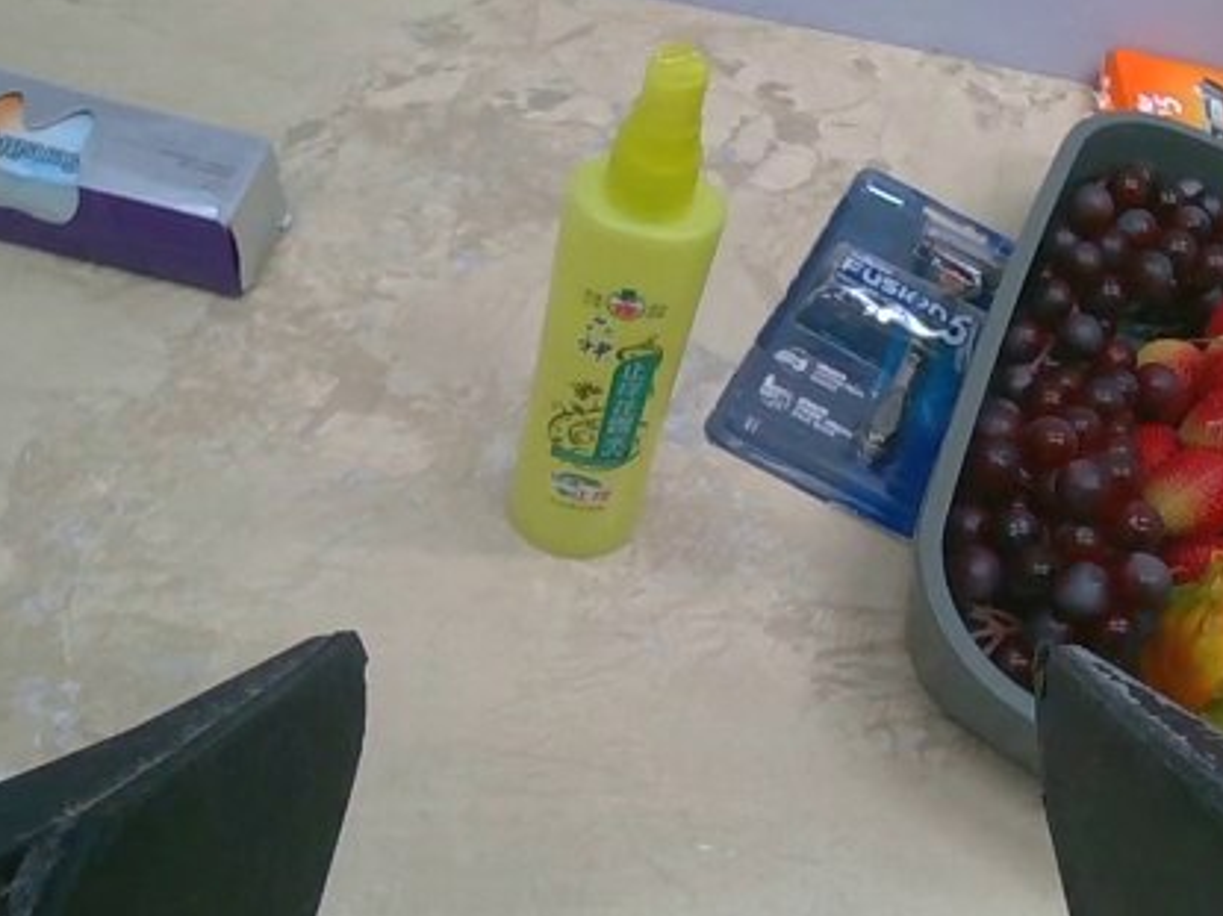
[request] Would you mind estimating how wide the yellow bottle at (643, 216) is?
[reply] Around 40 mm.
[request] For the log: distance between the blue razor pack at (841, 396) and the yellow bottle at (643, 216)?
[reply] Around 216 mm.
[request] From the camera's point of view, is the yellow bottle at (643, 216) or the blue razor pack at (841, 396) farther away?
[reply] The blue razor pack.
